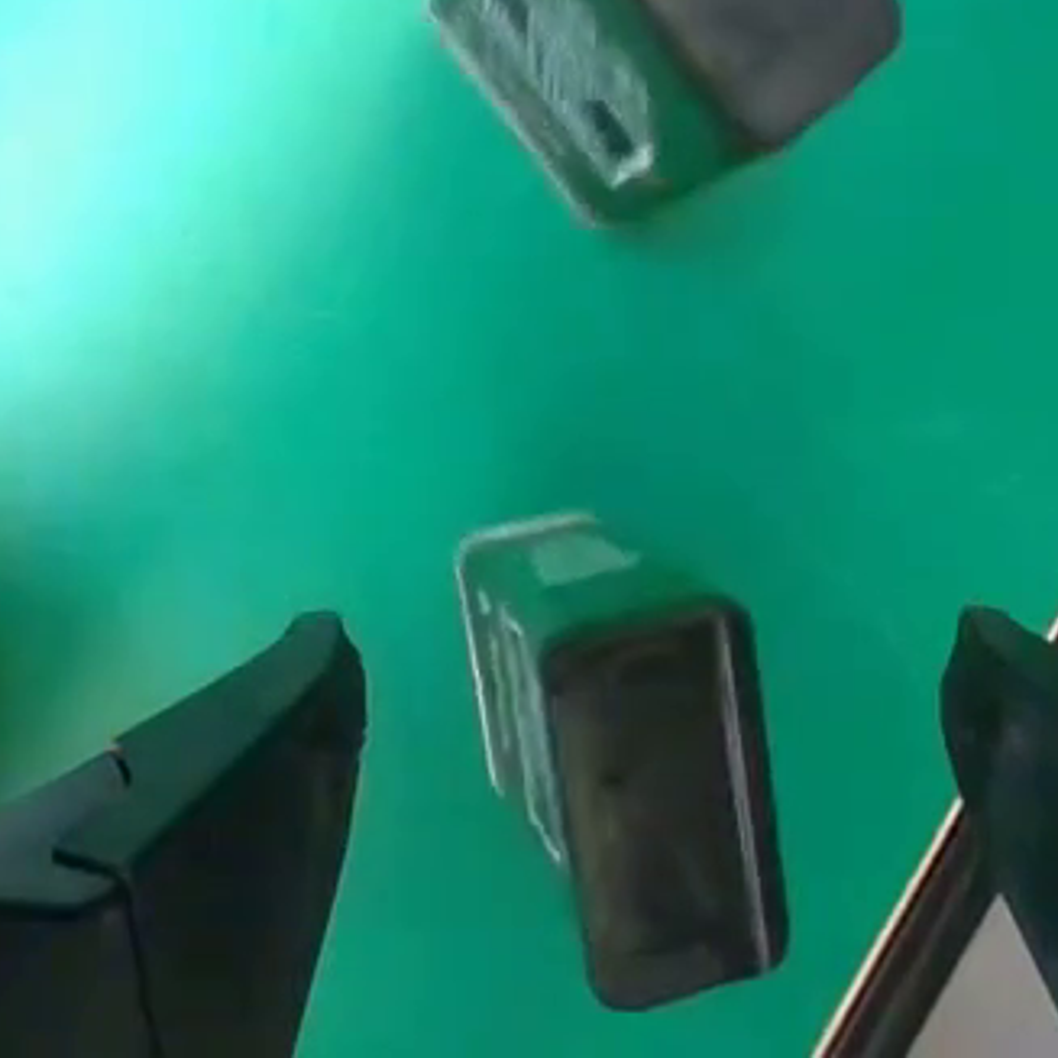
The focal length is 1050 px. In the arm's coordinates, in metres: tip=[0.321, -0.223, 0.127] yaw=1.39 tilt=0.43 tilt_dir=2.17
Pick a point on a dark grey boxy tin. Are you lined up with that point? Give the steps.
Dark grey boxy tin: at (613, 765)
Where the gripper would land: (534, 605)
Offset right in the image ≈ 0.008 m
Offset up in the image ≈ -0.020 m
Image right, in the arm's axes = (cos(yaw), sin(yaw)) = (cos(1.39), sin(1.39)) = (0.180, 0.984)
Image up, in the arm's axes = (-sin(yaw), cos(yaw)) = (-0.984, 0.180)
Move = offset right · image right + offset up · image up = 0.008 · (0.180, 0.984) + (-0.020) · (-0.984, 0.180) = (0.021, 0.004) m
New position = tip + move = (0.321, -0.223) + (0.021, 0.004) = (0.342, -0.219) m
Length of the move = √(0.021² + 0.004²) = 0.021 m
Lined up (within 0.02 m)? 0.021 ≥ 0.02, so no
